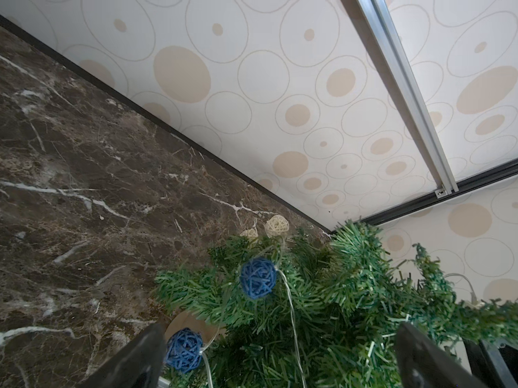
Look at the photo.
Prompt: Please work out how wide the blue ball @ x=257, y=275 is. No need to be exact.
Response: Edge to edge, the blue ball @ x=257, y=275 spans 27mm.

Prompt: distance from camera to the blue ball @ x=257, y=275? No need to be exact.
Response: Seen from the camera, the blue ball @ x=257, y=275 lies at a depth of 170mm.

